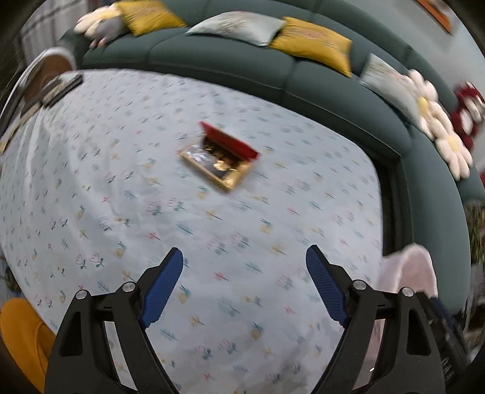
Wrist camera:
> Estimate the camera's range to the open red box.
11 inches
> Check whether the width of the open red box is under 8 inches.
Yes
